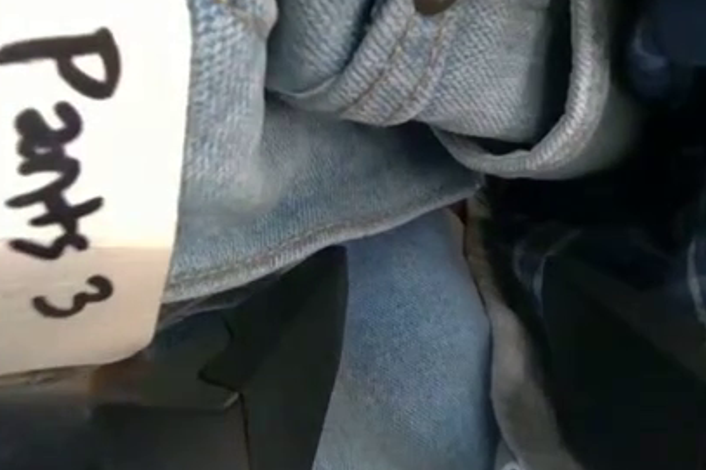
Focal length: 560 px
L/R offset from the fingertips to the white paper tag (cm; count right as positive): -4.3
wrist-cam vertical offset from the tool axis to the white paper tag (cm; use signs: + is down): -4.3
